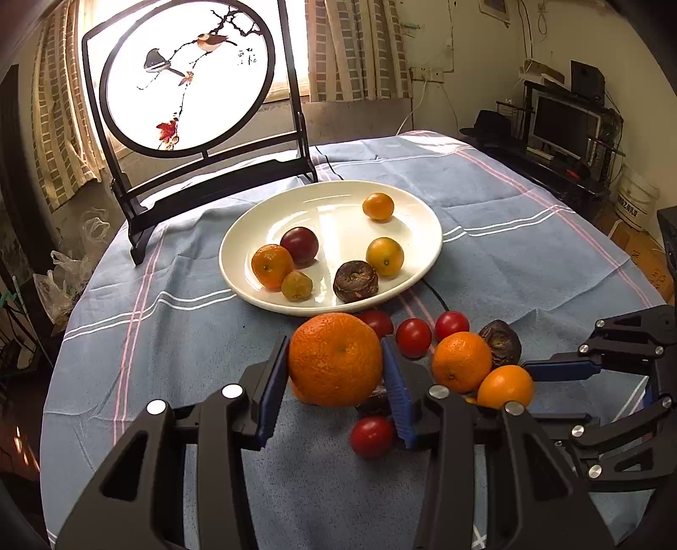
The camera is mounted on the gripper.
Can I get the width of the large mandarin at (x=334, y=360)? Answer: 0.039 m.
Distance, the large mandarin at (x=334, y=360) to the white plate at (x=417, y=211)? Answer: 0.263 m.
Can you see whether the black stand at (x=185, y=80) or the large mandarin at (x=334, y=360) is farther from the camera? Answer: The black stand.
